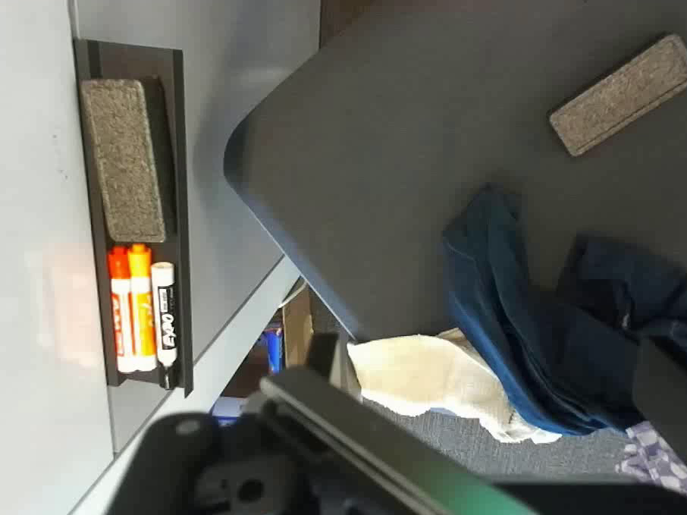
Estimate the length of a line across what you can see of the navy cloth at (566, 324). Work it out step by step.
True size ≈ 21.4 cm
Edge pixels: (525, 420), (604, 238)
Apparent size = √((604 - 525)² + (420 - 238)²) = 198 px
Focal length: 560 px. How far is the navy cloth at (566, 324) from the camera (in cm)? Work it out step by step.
Distance = focal length × true size / apparent size = 560 × 21.4 / 198 = 60.5 cm
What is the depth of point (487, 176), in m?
0.57
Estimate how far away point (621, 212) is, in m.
0.56
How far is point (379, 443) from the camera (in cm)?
9.2
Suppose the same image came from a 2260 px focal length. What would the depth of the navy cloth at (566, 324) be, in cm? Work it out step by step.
Distance = focal length × true size / apparent size = 2260 × 21.4 / 198 = 244.3 cm
